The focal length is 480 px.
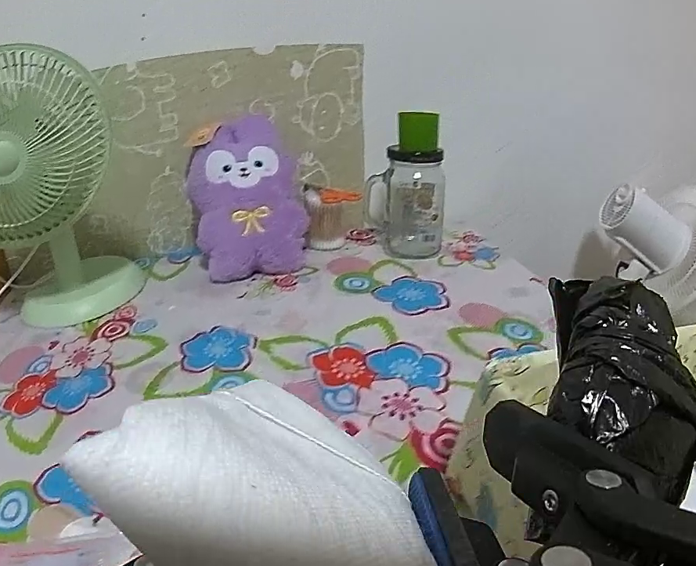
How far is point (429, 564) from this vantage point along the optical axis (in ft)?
0.24

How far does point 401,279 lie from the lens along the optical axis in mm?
575

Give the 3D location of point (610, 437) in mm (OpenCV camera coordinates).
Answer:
(60, 33, 94)

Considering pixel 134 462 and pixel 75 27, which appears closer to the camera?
pixel 134 462

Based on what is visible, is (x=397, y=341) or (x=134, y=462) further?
(x=397, y=341)

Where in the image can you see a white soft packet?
(277,533)

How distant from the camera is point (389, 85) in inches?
26.60

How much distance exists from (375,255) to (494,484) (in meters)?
0.45

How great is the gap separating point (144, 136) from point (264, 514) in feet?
2.14

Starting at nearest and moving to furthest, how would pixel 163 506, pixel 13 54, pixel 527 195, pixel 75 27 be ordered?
pixel 163 506 → pixel 13 54 → pixel 75 27 → pixel 527 195

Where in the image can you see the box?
(512, 384)

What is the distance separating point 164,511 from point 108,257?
633 mm

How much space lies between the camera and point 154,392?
37.9 cm

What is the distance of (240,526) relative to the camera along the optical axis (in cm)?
6.7

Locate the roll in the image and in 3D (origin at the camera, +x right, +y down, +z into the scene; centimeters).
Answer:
(629,384), at (7.0, 2.3, 10.3)

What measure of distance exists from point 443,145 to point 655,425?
69.1 centimetres

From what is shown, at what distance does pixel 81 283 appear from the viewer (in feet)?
1.77

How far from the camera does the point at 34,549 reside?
224mm

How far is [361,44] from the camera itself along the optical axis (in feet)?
2.10

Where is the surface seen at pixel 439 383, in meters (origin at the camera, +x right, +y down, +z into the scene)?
(0.076, 0.082, 0.388)
